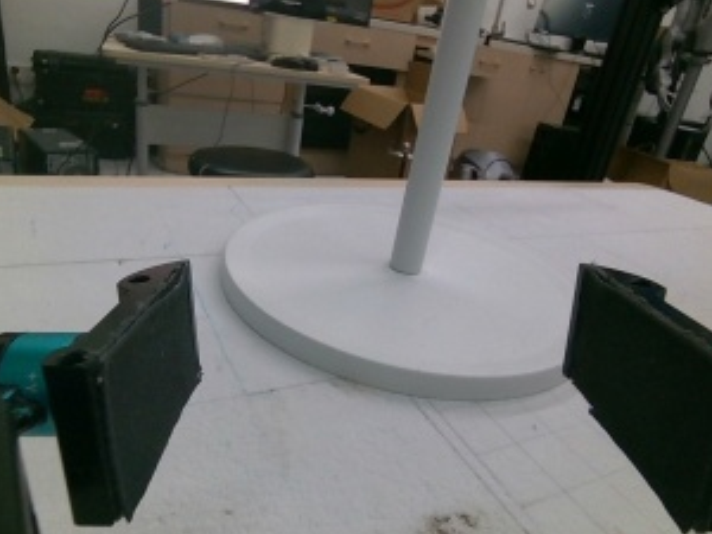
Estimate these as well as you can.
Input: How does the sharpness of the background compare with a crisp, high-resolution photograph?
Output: The background is somewhat soft and lacks fine detail.
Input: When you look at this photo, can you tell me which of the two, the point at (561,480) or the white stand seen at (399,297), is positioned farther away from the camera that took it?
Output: The white stand seen at (399,297)
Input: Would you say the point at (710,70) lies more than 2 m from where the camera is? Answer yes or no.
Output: Yes
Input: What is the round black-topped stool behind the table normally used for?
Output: Sitting on
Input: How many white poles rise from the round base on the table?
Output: One pole
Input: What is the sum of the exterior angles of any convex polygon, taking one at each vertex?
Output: The exterior angles of any convex polygon sum to 360 degrees.
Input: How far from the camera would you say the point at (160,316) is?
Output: 0.084 m
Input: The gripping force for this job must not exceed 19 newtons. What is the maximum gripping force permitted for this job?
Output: 19 newtons
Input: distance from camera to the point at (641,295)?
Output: 0.088 m
